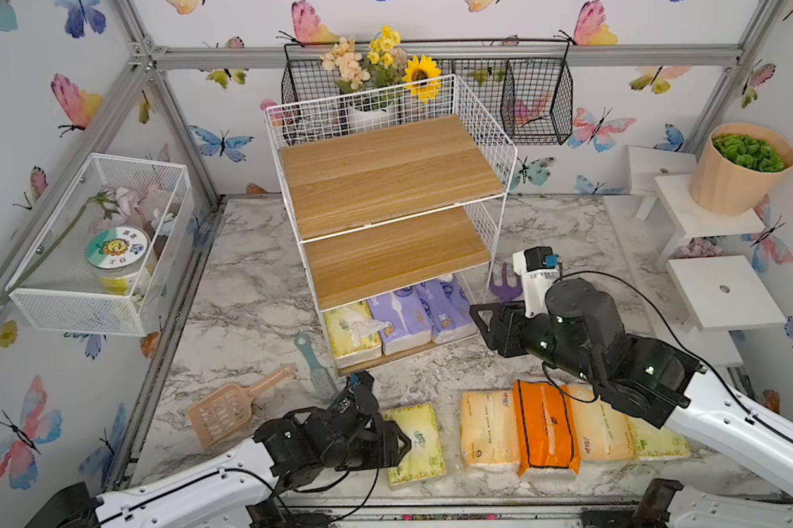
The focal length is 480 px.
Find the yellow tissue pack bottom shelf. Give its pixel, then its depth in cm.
(353, 329), 90.9 cm
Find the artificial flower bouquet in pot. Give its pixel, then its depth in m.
(373, 75), 0.865 m
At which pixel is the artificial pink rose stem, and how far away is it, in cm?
(151, 207), 80.0 cm
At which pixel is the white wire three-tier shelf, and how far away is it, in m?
(399, 188), 0.669 m
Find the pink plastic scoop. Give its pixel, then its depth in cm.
(228, 411), 88.8 cm
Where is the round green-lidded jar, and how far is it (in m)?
(116, 254), 0.659 m
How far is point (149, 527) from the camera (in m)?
0.459
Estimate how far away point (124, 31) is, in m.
0.886
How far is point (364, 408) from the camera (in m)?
0.643
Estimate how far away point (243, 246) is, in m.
1.140
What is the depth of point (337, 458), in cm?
66.7
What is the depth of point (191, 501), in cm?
49.4
